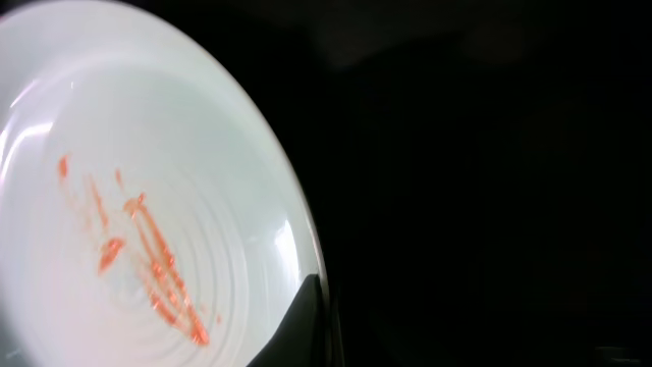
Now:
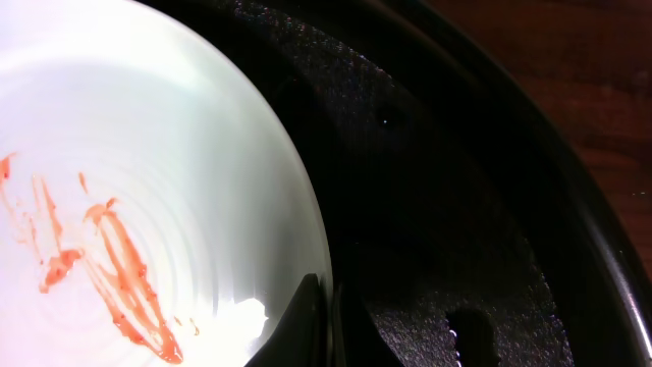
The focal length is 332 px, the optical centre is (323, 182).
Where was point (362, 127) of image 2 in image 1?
out of view
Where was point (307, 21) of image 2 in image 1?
out of view
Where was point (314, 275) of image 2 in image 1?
on the gripper
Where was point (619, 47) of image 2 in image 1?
out of view
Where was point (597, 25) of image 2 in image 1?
out of view
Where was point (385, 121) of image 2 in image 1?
out of view
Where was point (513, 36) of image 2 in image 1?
out of view
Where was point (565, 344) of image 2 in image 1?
out of view
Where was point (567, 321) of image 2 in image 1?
out of view
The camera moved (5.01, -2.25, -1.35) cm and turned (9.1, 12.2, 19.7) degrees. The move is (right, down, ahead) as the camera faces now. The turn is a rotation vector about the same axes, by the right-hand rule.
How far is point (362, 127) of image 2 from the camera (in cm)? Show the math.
Same point in image 1: out of view, so can't triangulate
Estimated depth ≈ 11.0 cm
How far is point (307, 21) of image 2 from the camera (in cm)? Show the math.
Same point in image 1: out of view, so can't triangulate
Estimated depth ≈ 11.0 cm
